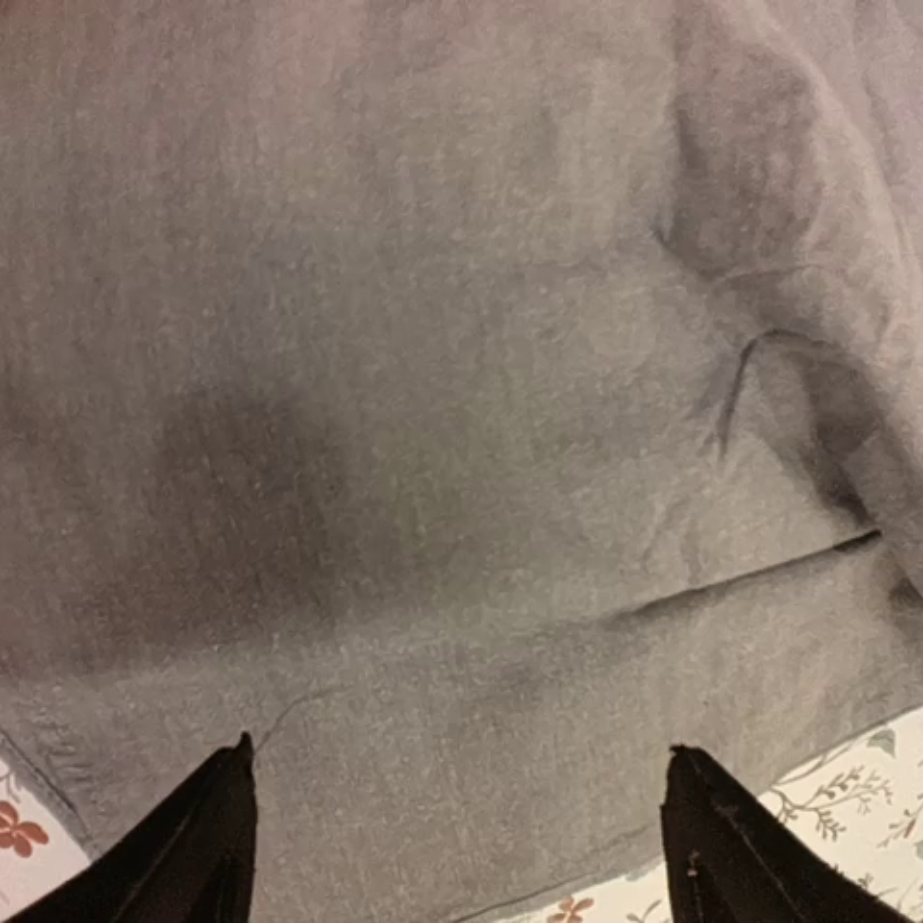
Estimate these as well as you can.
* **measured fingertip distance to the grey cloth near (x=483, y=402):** 3.3 inches
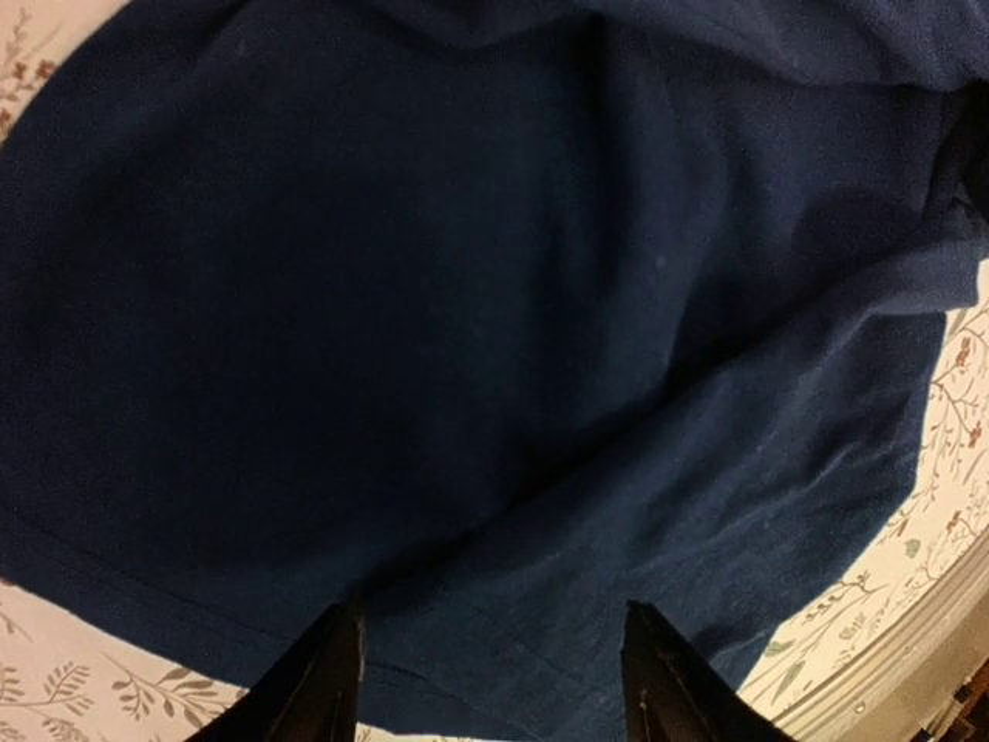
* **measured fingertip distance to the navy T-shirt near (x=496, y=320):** 2.4 inches
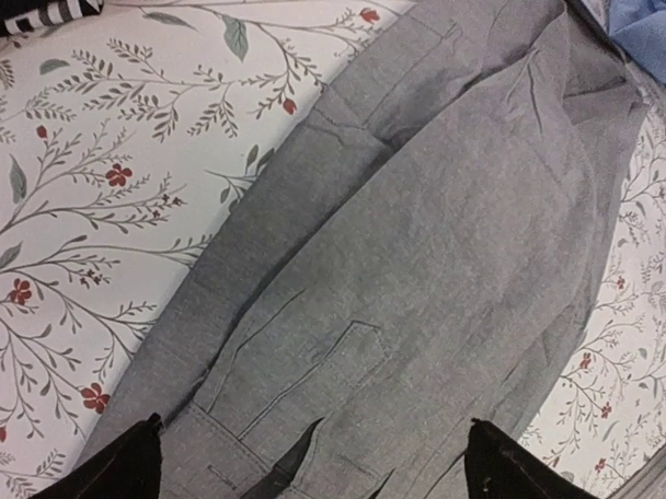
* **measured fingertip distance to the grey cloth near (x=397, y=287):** 5.3 inches
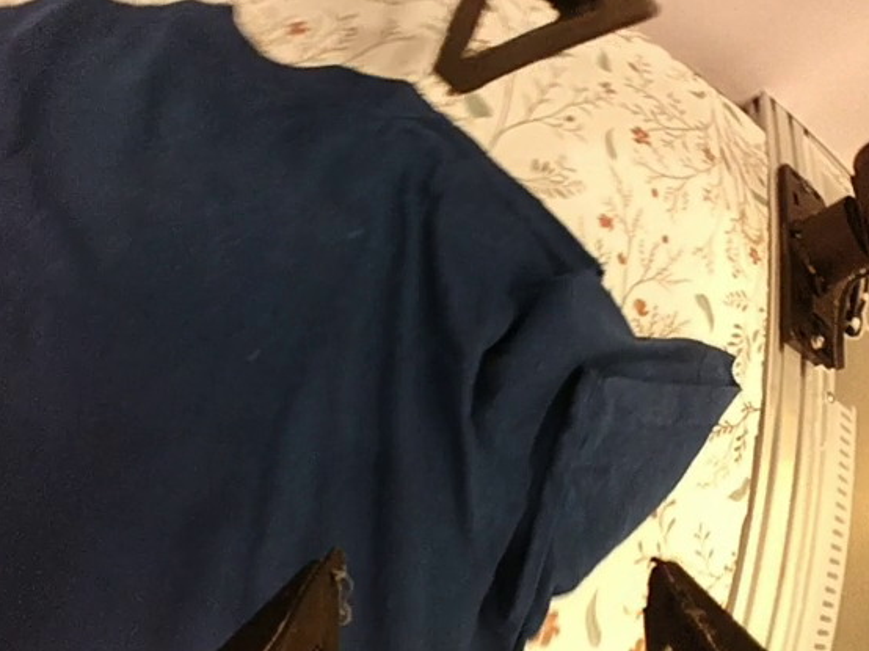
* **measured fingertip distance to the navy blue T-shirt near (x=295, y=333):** 6.2 inches
